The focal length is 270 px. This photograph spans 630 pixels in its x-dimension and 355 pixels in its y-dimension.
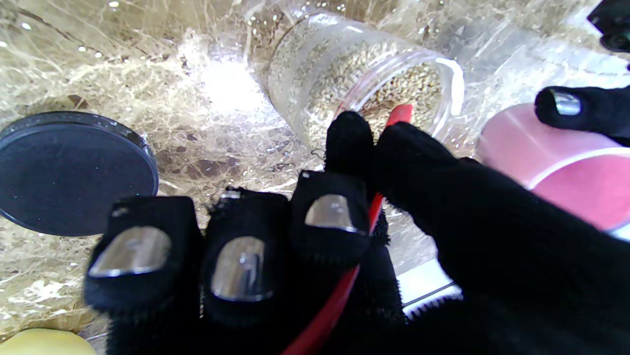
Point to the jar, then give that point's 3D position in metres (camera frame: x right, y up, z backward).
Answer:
(364, 84), at (0.027, 0.042, -0.122)

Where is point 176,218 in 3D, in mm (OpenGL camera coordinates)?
(-31, -10, -65)

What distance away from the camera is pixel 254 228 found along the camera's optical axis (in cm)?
6.5

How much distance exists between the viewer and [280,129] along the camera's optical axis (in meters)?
0.217

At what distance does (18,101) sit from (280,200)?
157mm

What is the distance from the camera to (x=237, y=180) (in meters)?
0.230

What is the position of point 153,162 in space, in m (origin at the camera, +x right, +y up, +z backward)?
(-0.098, 0.009, -0.173)

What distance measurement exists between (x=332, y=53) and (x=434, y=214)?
0.101m

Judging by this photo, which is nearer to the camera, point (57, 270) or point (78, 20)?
point (78, 20)

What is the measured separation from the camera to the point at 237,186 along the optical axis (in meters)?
0.234

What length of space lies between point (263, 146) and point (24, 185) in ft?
0.474

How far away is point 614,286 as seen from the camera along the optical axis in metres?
0.042

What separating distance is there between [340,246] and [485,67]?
1.029 ft

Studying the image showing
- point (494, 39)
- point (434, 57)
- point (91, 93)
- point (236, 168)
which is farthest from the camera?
point (494, 39)

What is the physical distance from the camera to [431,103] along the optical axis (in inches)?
6.12

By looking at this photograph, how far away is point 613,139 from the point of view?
12.0cm

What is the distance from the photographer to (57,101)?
14.1cm

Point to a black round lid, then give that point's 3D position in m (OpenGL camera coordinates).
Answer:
(74, 173), at (-0.133, 0.002, -0.153)

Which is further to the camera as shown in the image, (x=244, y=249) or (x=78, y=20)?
(x=78, y=20)
